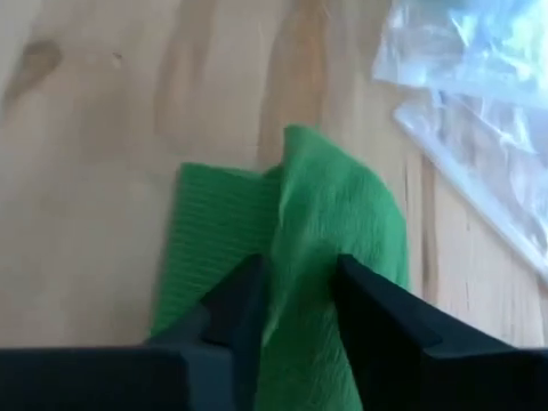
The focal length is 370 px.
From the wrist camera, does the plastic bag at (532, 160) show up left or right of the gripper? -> Right
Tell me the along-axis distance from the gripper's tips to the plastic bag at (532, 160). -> About 4.8 in
